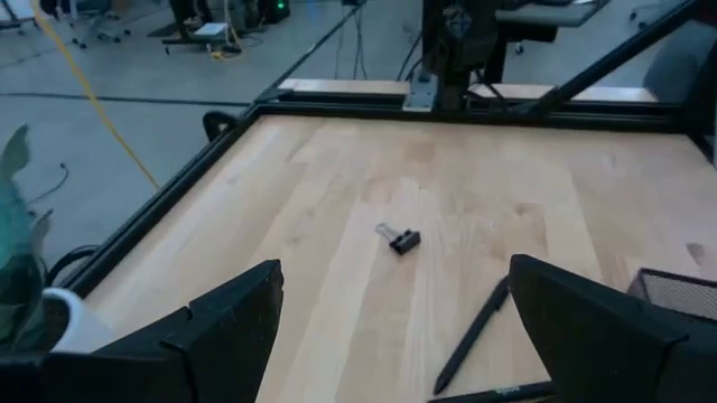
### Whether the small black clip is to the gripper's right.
Yes.

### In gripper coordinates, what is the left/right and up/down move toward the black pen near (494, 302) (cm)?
Right: 11.6 cm, down: 15.0 cm.

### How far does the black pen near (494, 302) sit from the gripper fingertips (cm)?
About 27.2 cm.

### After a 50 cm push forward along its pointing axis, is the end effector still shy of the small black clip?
No.

